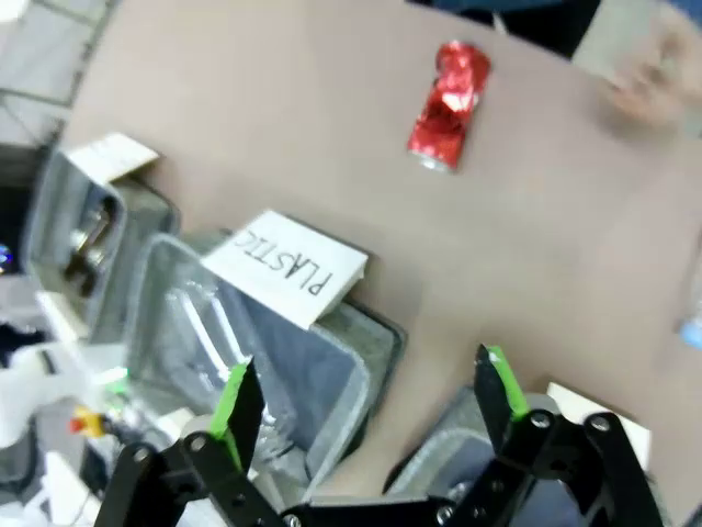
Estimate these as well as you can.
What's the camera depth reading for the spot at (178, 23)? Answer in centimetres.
Roughly 45 centimeters.

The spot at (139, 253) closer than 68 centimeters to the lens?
Yes.

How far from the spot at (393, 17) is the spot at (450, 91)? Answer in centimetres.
Roughly 12 centimeters.

